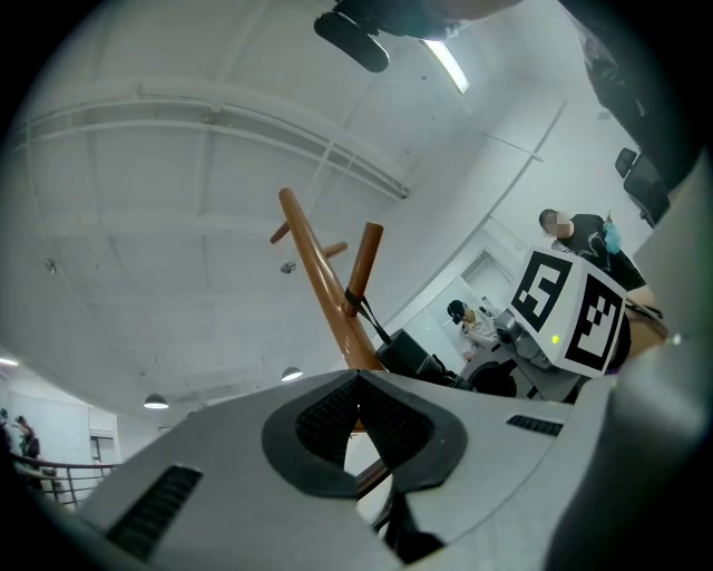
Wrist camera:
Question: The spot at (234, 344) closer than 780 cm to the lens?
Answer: yes

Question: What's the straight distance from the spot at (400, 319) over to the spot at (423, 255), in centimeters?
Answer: 258.8 cm

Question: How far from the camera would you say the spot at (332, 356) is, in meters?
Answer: 4.238 m

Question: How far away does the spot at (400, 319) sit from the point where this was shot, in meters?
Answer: 4.678 m

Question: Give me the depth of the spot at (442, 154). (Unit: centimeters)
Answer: 210.3 cm

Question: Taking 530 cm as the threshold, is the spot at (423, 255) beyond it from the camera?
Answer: no

